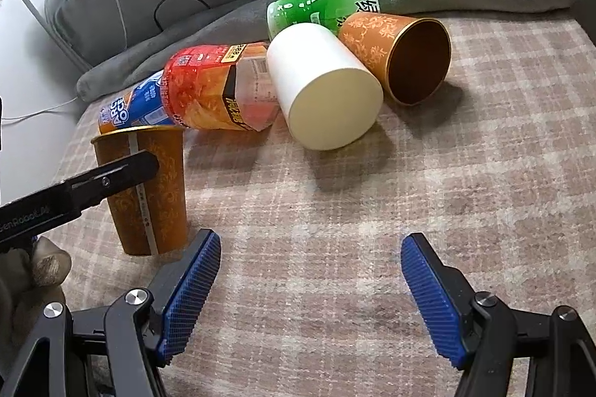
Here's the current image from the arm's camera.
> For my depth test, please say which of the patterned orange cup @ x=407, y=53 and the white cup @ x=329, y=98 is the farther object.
the patterned orange cup
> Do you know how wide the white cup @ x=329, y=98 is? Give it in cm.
6.6 cm
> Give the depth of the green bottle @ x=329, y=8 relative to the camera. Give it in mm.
285 mm
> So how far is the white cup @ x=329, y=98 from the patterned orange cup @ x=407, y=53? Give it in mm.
103 mm
